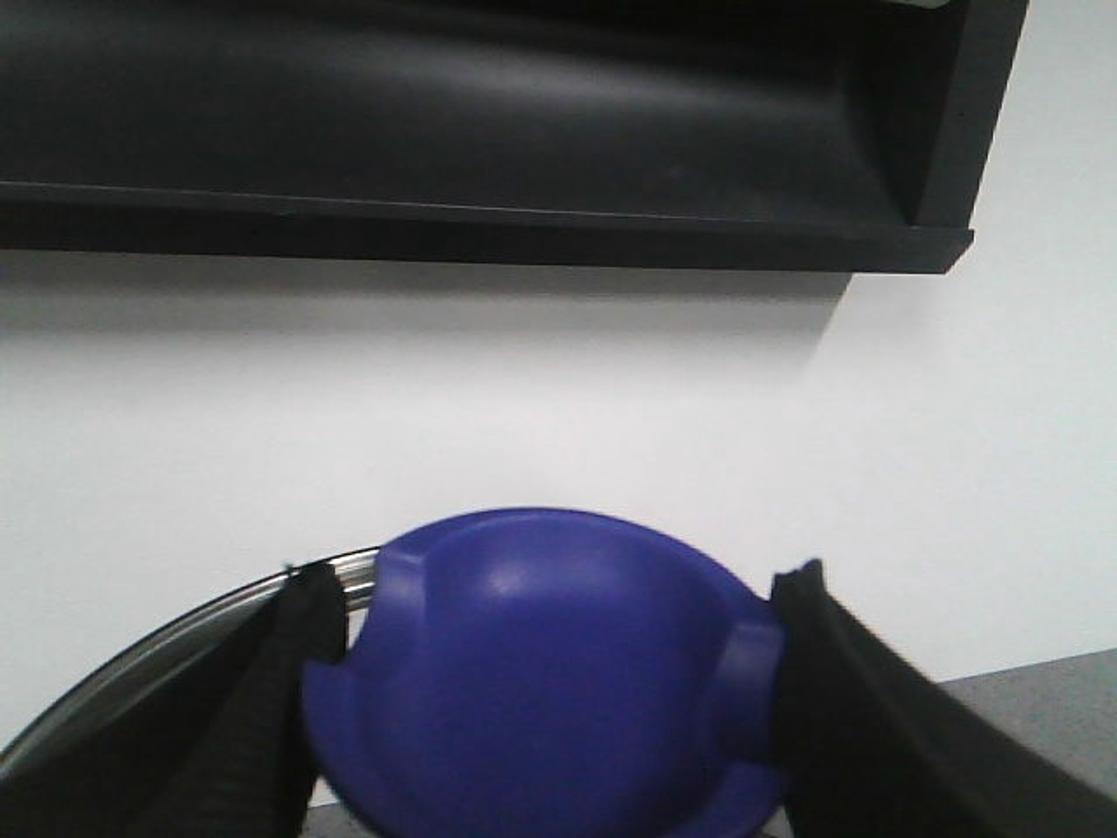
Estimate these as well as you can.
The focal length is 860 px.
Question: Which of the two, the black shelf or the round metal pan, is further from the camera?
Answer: the black shelf

